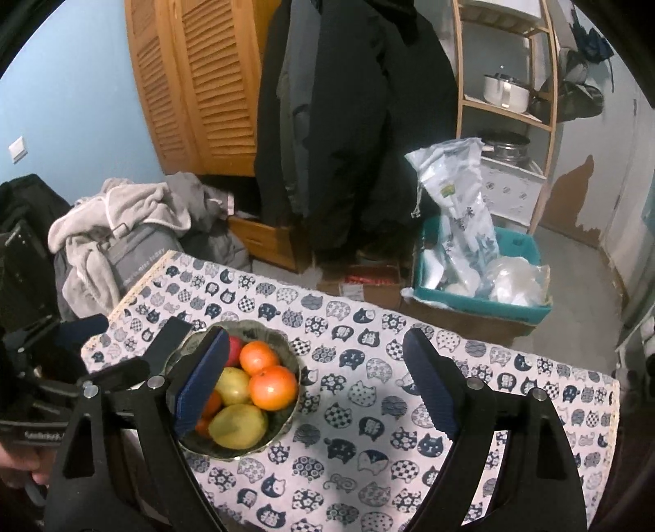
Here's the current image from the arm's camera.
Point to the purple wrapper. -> I can't spot any purple wrapper.
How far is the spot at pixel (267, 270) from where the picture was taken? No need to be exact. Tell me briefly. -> Looks like 109cm.
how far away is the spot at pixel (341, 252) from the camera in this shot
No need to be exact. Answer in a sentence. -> It's 95cm away.
